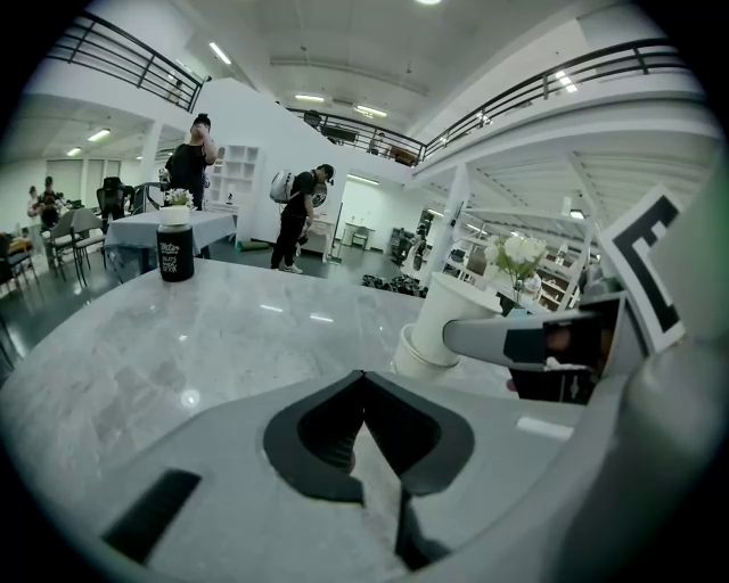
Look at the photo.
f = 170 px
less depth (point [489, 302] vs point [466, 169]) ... point [489, 302]
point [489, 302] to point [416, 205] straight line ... 554 cm
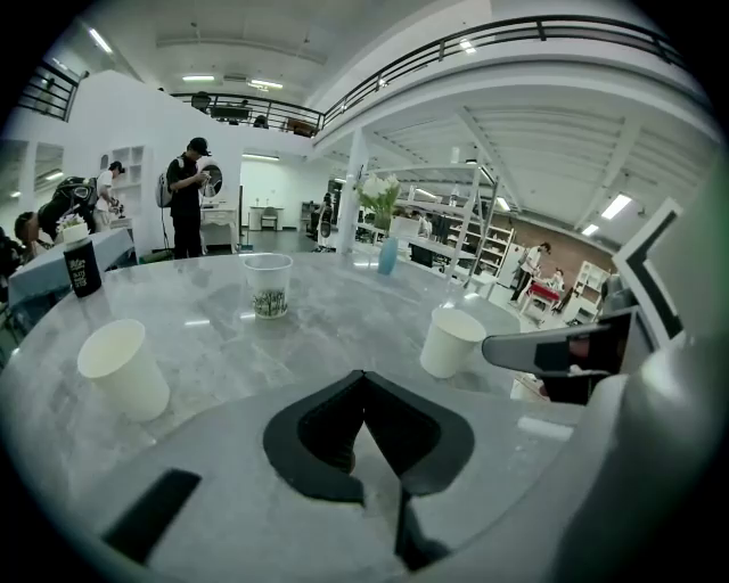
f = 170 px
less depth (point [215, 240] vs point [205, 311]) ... point [205, 311]
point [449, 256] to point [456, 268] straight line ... 86 cm
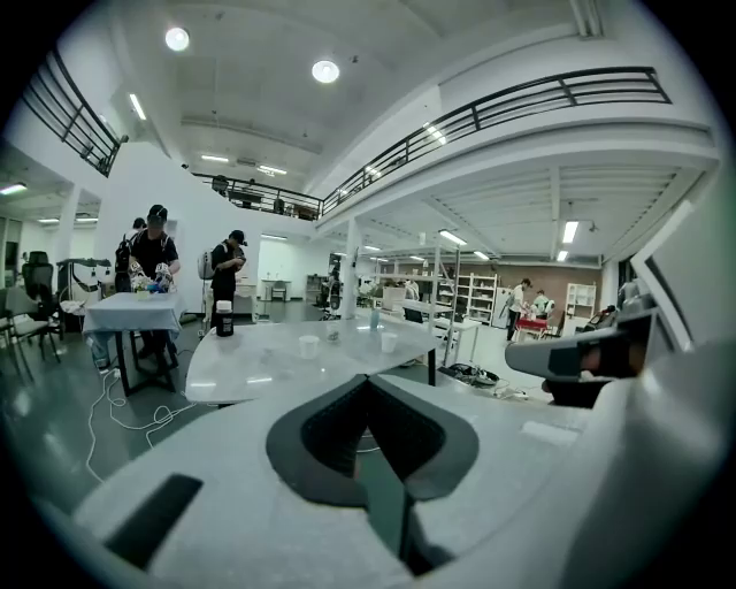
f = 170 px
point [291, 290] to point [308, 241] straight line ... 177 cm
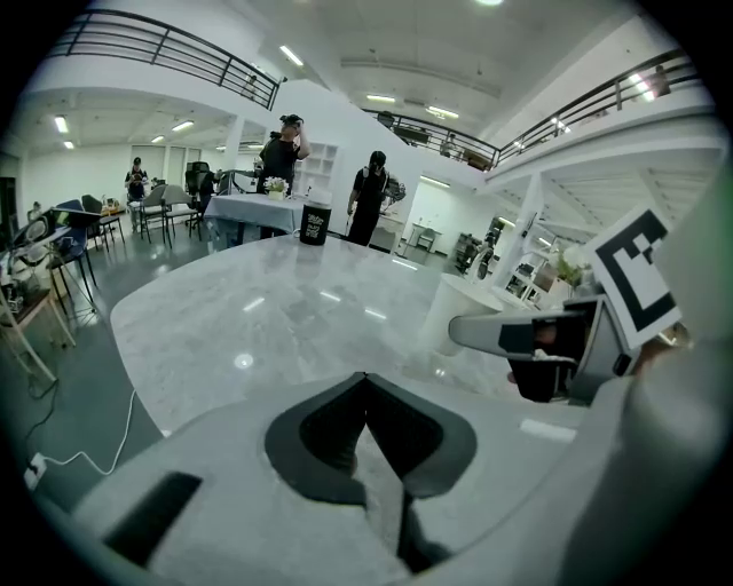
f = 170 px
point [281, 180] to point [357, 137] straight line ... 262 cm
